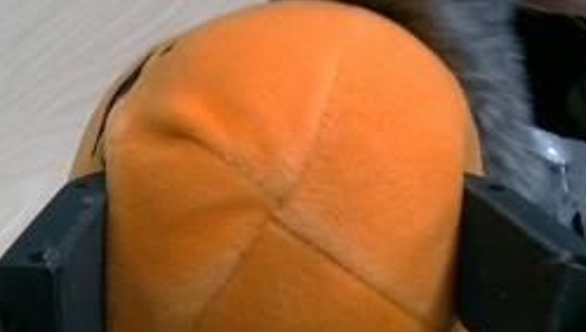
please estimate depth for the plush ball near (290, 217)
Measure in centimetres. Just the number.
8.1
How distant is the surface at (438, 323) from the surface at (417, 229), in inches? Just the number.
0.7
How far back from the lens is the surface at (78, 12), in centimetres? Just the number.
34.9
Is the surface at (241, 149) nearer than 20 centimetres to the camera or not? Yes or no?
Yes.
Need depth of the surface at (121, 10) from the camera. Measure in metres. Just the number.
0.368
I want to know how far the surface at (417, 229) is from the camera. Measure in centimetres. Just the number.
8.7
